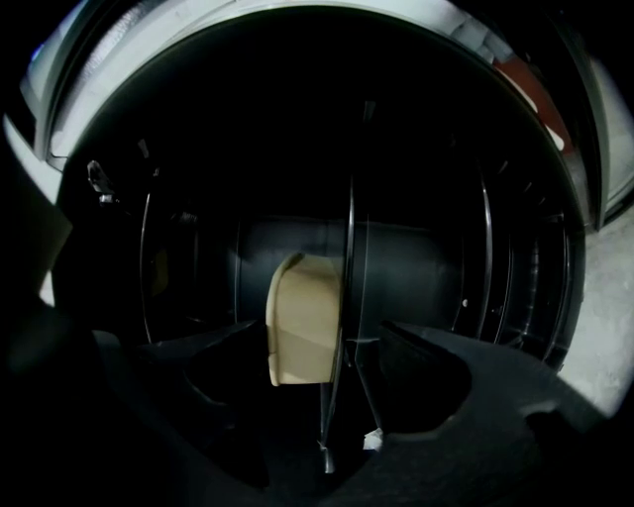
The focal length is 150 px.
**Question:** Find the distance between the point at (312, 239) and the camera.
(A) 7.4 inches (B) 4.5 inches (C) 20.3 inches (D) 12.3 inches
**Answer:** (D)

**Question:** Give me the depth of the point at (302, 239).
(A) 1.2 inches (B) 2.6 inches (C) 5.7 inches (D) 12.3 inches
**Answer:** (D)

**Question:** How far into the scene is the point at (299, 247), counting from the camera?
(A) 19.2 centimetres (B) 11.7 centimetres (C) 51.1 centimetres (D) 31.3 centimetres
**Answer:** (D)

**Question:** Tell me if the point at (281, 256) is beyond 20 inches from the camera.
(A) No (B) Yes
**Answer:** (A)

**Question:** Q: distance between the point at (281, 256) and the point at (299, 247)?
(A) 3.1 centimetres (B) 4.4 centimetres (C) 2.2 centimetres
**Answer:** (B)

